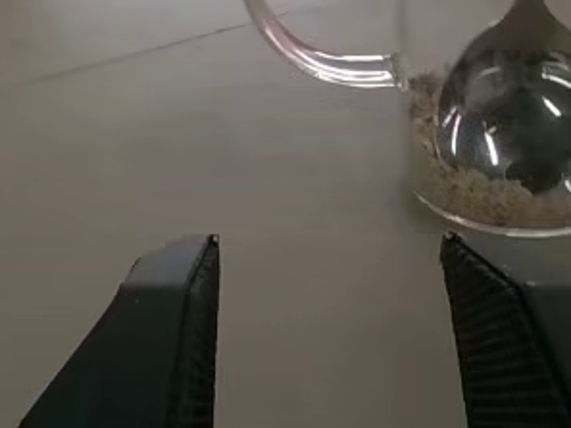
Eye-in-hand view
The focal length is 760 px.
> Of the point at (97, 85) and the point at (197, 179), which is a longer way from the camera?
the point at (97, 85)
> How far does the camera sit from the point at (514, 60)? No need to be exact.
6 inches
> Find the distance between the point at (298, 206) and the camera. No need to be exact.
8 inches
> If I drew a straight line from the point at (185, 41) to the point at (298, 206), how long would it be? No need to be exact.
5 inches
